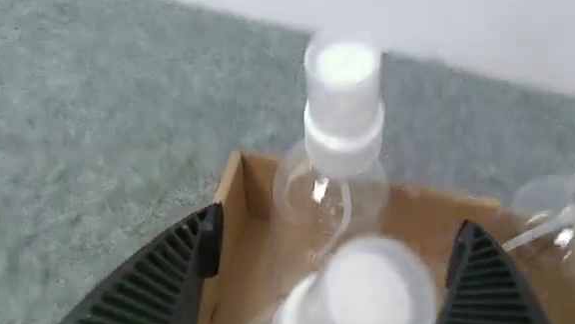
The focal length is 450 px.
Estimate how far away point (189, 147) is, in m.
0.28
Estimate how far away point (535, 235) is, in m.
0.17
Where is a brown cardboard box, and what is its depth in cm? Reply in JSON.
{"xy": [423, 217], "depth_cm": 21.7}
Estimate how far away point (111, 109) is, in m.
0.29
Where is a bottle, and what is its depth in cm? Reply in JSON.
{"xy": [330, 181], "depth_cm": 14.1}
